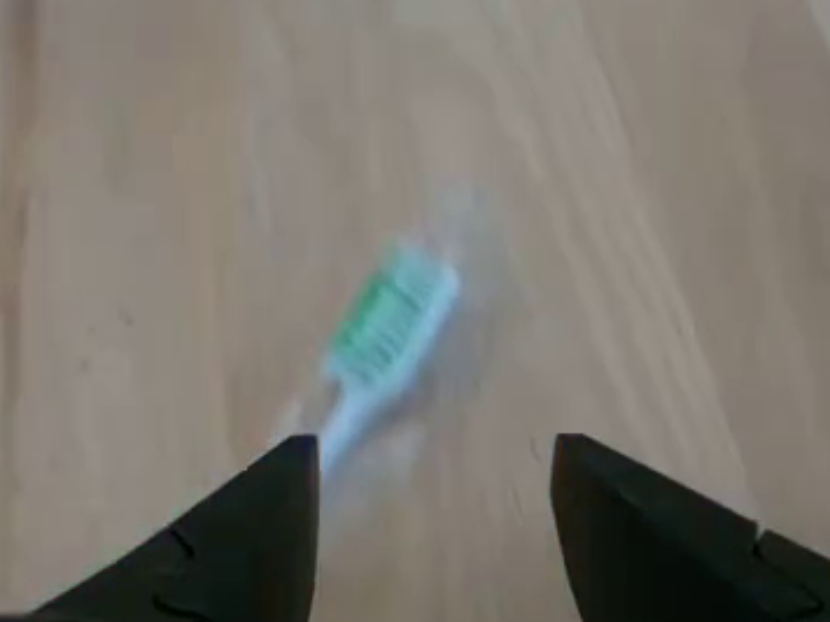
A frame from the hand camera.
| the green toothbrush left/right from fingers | left: 0.9 centimetres |
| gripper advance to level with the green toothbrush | 3.9 centimetres |
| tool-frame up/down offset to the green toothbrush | up: 0.4 centimetres |
